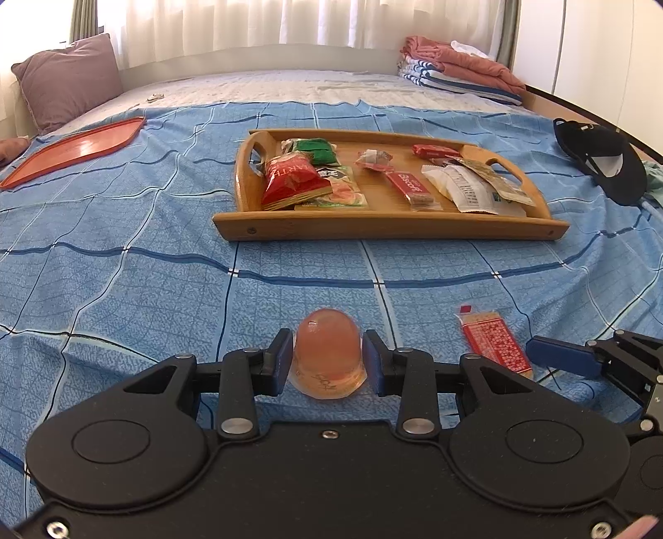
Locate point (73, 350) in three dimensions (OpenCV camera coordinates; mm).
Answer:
(-160, 56, 136)

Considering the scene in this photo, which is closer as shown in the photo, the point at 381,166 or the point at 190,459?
the point at 190,459

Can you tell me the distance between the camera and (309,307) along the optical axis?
0.660ft

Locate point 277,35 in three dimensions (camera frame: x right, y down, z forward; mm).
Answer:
(-262, -1117, 1217)

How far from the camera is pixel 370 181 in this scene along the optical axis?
1.111 ft

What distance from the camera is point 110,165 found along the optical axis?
0.383 meters

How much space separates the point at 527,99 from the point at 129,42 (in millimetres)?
2071

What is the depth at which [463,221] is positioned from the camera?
26.2 cm

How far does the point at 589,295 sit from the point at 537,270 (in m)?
0.065

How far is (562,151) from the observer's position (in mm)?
566

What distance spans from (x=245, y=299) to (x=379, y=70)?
1.631m

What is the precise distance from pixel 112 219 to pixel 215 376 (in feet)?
0.881

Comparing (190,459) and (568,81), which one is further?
(568,81)

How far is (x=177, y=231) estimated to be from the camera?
0.811ft

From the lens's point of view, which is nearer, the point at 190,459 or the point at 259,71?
the point at 190,459

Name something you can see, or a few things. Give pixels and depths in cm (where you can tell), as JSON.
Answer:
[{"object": "black cap", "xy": [601, 161]}, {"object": "orange tray", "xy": [73, 149]}, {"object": "wooden tray", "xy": [389, 228], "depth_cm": 26.0}, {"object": "orange jelly cup", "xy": [327, 352], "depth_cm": 13.6}, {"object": "purple pillow", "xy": [68, 78]}]

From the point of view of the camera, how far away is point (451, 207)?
0.310 metres

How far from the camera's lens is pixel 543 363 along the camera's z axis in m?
0.161
